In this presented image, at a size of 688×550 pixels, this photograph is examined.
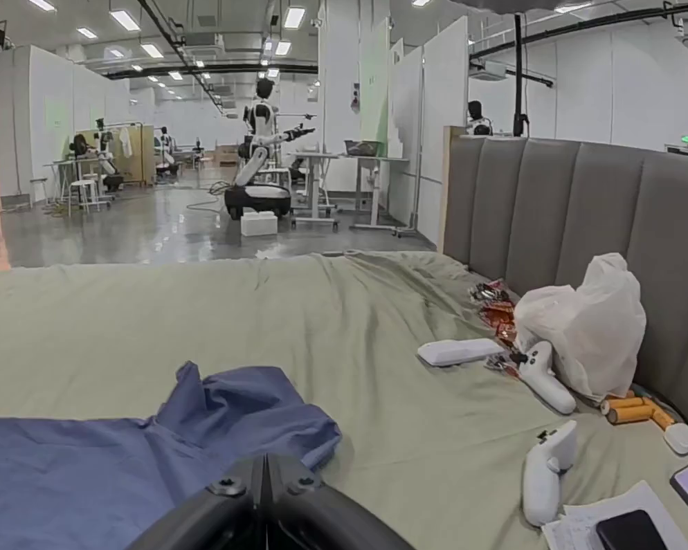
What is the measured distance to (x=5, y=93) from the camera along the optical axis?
4424 millimetres

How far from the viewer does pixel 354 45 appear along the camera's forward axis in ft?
17.53

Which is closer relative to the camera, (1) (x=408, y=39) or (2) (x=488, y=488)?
(2) (x=488, y=488)

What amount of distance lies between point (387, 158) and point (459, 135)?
8.913 feet

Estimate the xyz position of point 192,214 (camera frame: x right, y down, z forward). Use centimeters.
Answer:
(-179.1, -74.1, 440.6)

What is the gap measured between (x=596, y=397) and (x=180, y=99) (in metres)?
7.42

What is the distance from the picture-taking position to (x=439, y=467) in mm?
374

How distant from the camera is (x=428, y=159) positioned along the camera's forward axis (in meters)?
3.25

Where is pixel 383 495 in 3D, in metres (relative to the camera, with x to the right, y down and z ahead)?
(0.044, 0.206, 0.334)

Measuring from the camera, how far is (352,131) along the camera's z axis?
551.7cm

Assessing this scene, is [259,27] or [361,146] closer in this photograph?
[361,146]

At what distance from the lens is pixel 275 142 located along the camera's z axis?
391.9 centimetres

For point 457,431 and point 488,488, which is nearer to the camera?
point 488,488

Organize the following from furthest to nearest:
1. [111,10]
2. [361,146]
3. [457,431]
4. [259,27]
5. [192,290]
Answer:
[259,27] > [111,10] > [361,146] > [192,290] > [457,431]

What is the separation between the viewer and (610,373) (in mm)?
455

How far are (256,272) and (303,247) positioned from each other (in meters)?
2.26

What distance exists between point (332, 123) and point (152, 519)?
572.4 cm

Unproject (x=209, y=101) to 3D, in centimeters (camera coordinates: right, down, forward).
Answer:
(-231.4, -315.5, 633.7)

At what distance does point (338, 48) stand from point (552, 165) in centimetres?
561.0

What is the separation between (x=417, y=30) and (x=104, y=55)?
5712 millimetres

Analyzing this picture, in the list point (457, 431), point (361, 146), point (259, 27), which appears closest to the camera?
point (457, 431)

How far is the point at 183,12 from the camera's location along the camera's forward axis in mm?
6064

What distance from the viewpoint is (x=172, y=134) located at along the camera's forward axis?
6200 mm
